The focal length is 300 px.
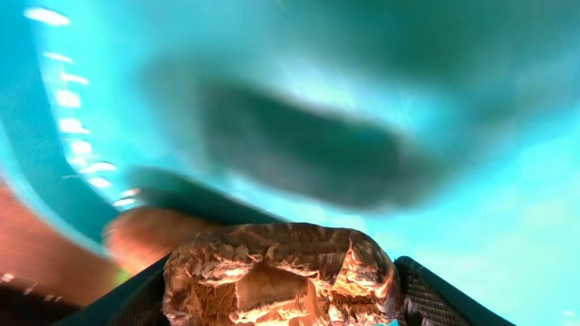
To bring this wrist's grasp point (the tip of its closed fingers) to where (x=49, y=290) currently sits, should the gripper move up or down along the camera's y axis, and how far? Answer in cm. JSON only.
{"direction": "down", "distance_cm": 6.0}

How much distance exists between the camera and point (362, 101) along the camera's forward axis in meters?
0.084

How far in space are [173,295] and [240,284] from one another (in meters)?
0.017

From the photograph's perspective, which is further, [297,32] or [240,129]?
[240,129]

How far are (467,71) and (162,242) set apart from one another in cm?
11.7

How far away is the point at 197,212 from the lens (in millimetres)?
127

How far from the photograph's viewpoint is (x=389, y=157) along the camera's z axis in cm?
9.5

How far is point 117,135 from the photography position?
0.344 feet

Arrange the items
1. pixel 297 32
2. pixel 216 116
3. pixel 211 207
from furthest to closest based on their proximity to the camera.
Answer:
pixel 211 207
pixel 216 116
pixel 297 32

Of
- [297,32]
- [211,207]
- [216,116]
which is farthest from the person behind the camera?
[211,207]

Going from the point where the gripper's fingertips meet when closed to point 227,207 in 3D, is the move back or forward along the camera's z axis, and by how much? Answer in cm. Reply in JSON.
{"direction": "forward", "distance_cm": 2.7}

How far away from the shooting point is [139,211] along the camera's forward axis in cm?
12.3

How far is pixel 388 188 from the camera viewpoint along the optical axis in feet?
0.341

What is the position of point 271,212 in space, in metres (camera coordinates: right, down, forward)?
(-0.008, 0.020, 0.121)

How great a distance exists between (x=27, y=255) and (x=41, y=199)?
0.111 meters

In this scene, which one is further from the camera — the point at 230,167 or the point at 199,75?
the point at 230,167

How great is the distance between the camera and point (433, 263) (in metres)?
0.127

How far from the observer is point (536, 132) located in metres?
0.083

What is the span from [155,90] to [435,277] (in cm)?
9.7

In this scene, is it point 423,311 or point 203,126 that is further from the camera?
point 203,126

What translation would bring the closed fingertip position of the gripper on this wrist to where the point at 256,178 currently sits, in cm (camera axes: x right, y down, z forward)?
(-1.2, -2.8, 1.5)

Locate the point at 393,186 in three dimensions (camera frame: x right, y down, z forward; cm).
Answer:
(3.6, 0.8, 10.3)

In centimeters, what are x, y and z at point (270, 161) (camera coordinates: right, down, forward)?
(-0.7, -0.1, 10.3)

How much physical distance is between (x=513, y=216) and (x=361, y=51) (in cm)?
8.3

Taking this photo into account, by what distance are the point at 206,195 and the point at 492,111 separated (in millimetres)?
102

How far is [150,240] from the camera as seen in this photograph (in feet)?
0.375

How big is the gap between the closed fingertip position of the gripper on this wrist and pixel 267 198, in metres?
0.030
